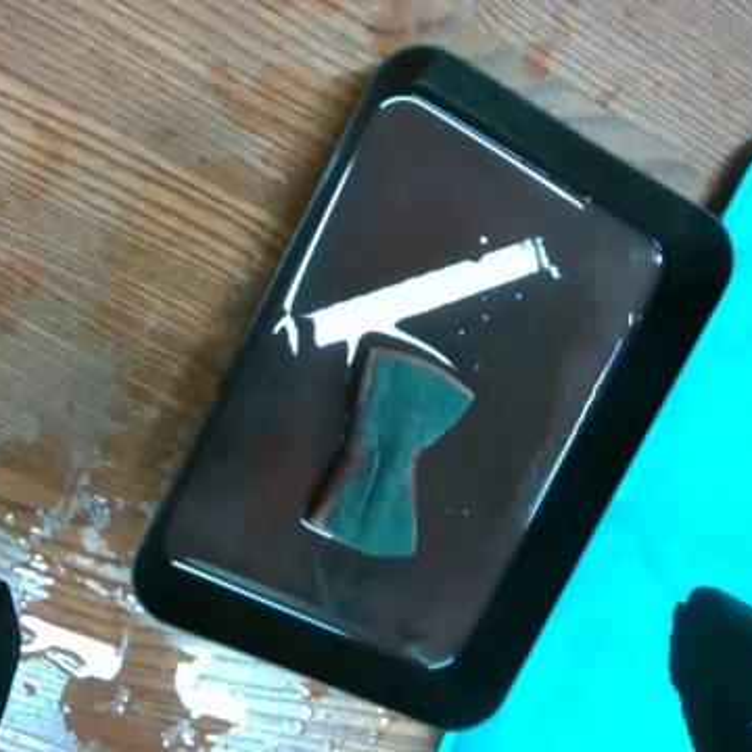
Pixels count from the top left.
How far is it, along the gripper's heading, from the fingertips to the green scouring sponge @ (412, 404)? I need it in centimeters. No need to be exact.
20 centimeters.
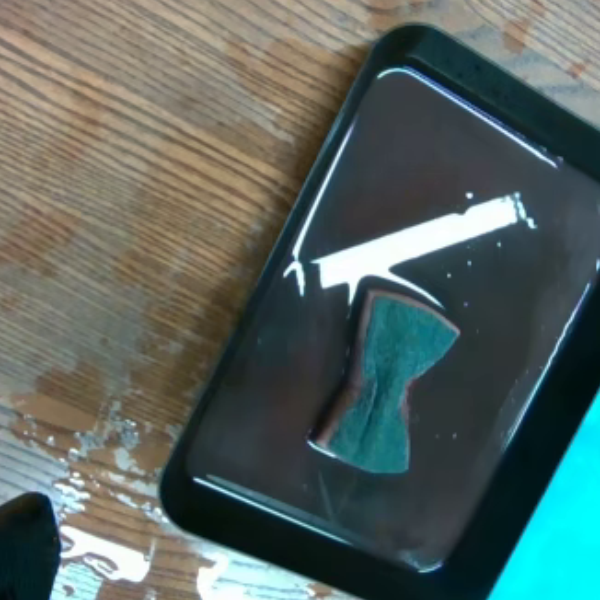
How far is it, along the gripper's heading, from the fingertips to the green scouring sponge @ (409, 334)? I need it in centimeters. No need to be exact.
20 centimeters.
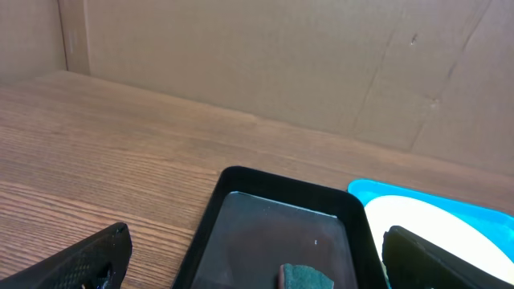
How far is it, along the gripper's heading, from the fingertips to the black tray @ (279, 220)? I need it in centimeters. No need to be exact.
19 centimeters.
